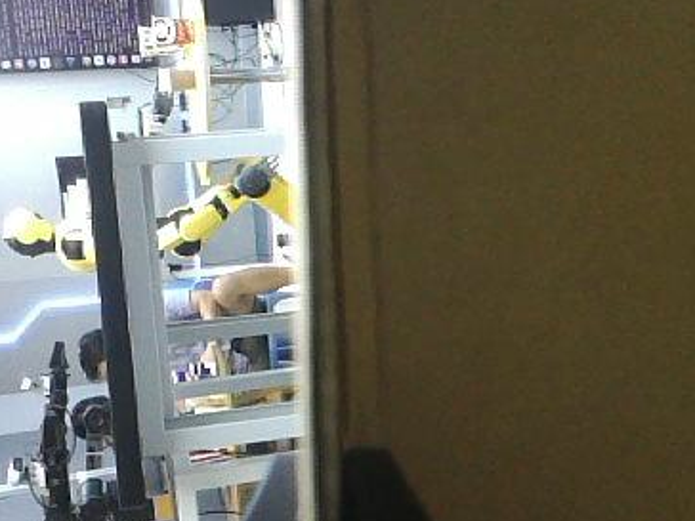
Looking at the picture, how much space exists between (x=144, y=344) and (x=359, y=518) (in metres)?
1.46

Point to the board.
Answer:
(636, 245)

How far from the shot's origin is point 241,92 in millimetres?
3595

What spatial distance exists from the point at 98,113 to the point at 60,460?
27.97 inches

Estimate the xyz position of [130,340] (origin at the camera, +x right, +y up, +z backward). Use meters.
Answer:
(-0.348, -0.129, -1.506)

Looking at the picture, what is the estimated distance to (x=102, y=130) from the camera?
142.4 centimetres

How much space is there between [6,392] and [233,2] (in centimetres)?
260.4

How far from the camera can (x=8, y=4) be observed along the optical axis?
454.4cm

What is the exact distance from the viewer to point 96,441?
1825 mm

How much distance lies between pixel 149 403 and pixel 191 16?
2245 millimetres

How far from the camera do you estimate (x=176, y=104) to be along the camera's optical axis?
3.55m

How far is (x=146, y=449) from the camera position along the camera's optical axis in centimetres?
155.5

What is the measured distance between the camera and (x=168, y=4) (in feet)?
15.32

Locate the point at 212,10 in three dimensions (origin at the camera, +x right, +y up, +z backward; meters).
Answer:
(-0.494, 0.918, -3.470)

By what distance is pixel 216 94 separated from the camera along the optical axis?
3.48 metres
